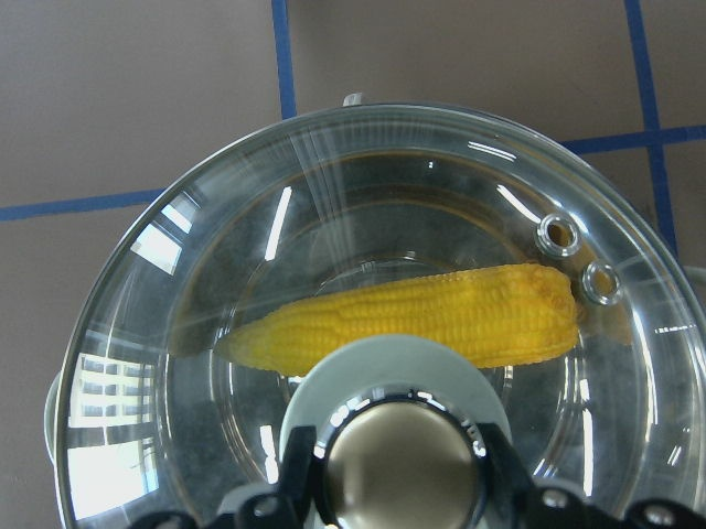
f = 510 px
Roughly how far is the spot at (256, 413) from the spot at (253, 182) in the actual scene?
11.1 cm.
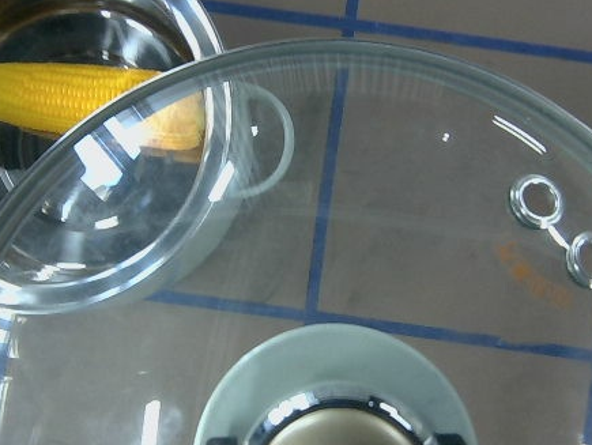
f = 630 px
Roughly how far is the spot at (33, 429) from the spot at (113, 422) in the actual scene?
2.8 cm.
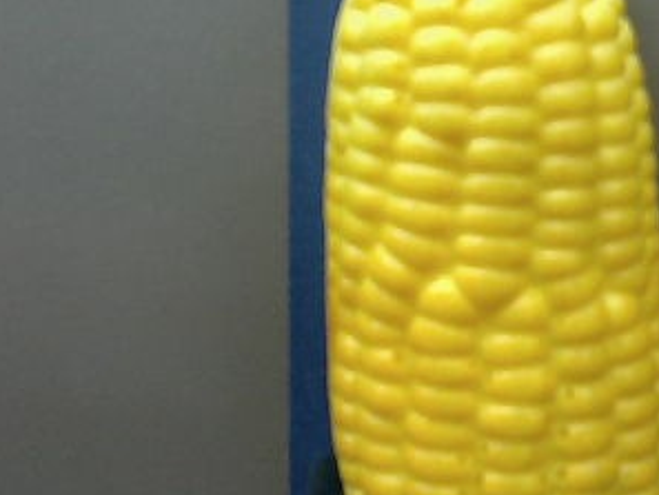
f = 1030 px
Roughly how far is the spot at (553, 49) from the spot at (631, 367) in the actual scene?
3.7 cm.
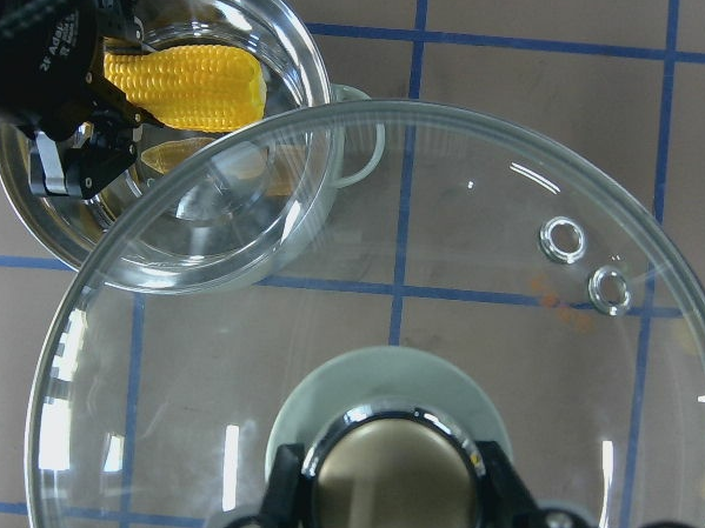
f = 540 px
Roughly how far is the spot at (304, 501) from the spot at (497, 85) in the actual scene?
45.7 cm.
